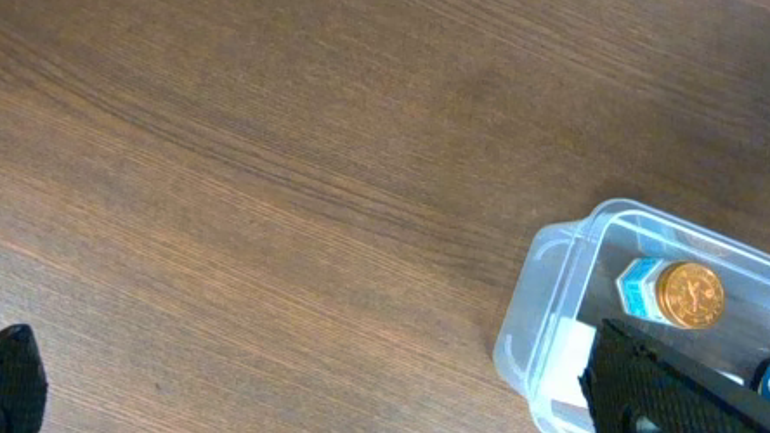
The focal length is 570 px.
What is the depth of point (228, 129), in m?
0.399
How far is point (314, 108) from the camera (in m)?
0.404
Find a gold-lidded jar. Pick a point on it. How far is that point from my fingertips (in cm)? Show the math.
Where the fingertips would meet: at (315, 352), depth ≈ 9.5 cm
Gold-lidded jar: at (691, 288), depth ≈ 33.9 cm
Forward = object depth - fingertip depth = 33.9 - 9.5 = 24.4 cm
Right of the fingertips ≈ 22.6 cm
Down from the fingertips ≈ 4.8 cm
Distance = √(forward² + right² + down²) = √(24.4² + 22.6² + 4.8²) = 33.6 cm
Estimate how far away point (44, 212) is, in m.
0.385
